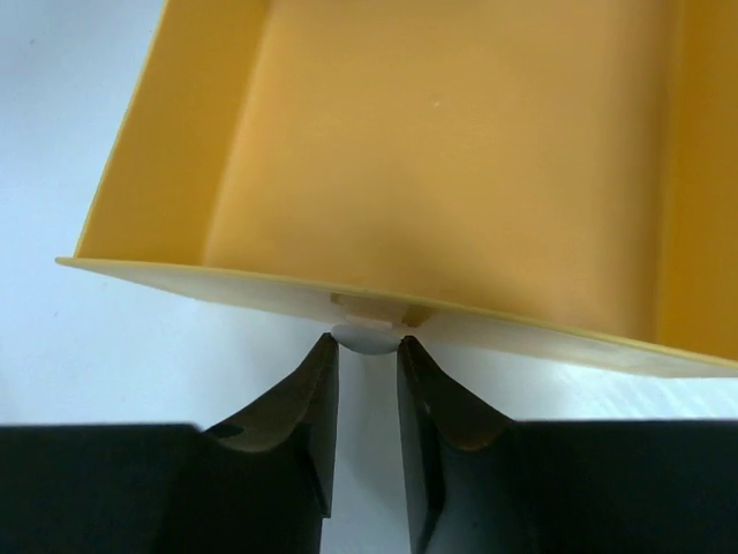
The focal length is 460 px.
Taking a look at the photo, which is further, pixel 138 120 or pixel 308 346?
pixel 308 346

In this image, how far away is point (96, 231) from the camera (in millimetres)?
139

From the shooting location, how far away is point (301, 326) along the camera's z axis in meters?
0.179

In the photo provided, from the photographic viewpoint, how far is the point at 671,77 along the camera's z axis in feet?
0.560

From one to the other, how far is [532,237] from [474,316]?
0.074 meters

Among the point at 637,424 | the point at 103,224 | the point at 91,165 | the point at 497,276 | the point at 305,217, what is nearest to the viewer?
the point at 637,424

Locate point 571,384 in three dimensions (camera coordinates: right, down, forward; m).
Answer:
(0.065, 0.034, 0.151)

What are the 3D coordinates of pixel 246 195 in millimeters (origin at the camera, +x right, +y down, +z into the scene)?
(-57, -38, 196)

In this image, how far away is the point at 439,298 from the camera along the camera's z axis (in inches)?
6.56

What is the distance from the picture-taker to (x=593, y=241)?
0.526ft

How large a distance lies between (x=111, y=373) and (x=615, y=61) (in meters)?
0.245

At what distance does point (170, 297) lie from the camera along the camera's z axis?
198 millimetres

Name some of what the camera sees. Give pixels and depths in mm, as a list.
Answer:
- drawer (461, 151): 180 mm

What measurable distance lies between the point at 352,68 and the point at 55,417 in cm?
20.2

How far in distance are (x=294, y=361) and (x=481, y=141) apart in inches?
4.47

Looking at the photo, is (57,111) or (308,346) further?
(57,111)

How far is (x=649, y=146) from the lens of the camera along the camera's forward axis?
0.166 metres

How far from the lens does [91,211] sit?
13.7 cm
